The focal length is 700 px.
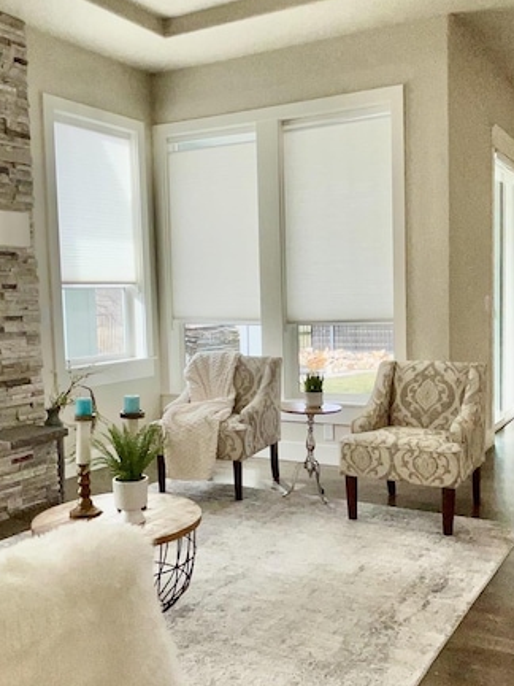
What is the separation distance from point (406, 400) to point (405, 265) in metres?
1.08

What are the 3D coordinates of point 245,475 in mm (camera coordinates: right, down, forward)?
(-81, 944, 4979)

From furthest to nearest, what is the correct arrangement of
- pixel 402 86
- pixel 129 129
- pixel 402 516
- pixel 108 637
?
pixel 129 129 → pixel 402 86 → pixel 402 516 → pixel 108 637

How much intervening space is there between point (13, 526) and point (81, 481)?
186cm

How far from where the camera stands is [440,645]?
2507 millimetres

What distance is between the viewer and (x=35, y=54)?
484cm

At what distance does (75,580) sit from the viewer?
4.83ft

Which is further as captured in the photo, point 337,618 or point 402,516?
point 402,516

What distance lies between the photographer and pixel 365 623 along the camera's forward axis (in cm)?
269

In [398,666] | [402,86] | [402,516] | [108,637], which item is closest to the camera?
[108,637]

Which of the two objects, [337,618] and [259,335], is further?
[259,335]

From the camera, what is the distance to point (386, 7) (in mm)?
4500

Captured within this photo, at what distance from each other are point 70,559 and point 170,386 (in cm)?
456

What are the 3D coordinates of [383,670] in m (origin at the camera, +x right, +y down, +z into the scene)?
(0.43, 1.12, 2.36)

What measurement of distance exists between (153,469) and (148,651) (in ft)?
12.1

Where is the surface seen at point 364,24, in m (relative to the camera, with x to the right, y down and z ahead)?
(0.73, -2.16, 4.82)

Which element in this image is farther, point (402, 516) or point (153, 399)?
point (153, 399)

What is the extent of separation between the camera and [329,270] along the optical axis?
521 centimetres

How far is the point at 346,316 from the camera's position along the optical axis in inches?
203

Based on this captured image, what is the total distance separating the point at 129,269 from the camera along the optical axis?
5.76 metres

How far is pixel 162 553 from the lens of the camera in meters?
2.93

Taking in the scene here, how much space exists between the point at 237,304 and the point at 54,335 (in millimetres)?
1466

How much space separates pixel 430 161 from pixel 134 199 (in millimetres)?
2423
